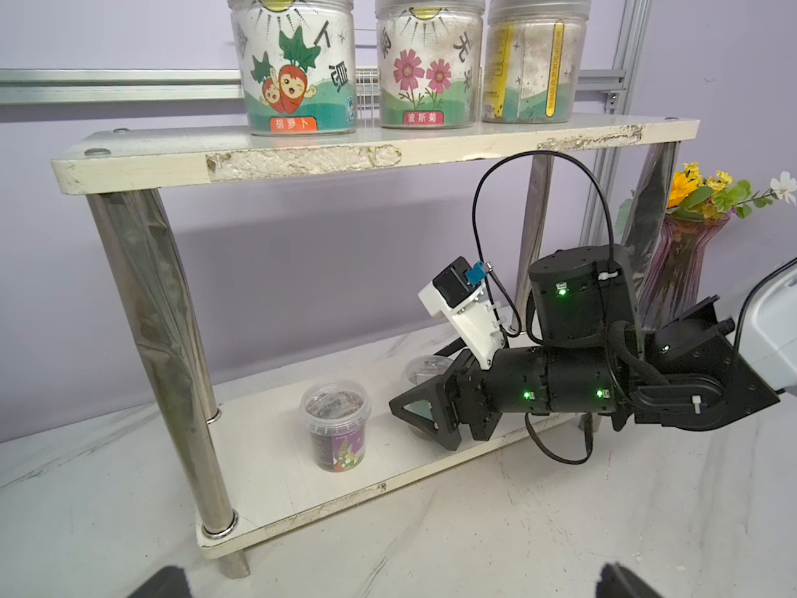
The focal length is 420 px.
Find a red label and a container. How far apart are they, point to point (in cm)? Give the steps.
Red label: pixel (282, 122), depth ≈ 28.2 cm
Container: pixel (294, 35), depth ≈ 25.9 cm
Offset across the image ≈ 4.2 cm
Depth offset = 28.2 - 25.9 = 2.3 cm
Distance = sqrt(offset across the image^2 + depth offset^2) = sqrt(4.2^2 + 2.3^2) = 4.8 cm
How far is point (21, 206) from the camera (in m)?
0.494
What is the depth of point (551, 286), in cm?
31.6
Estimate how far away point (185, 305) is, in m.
0.416
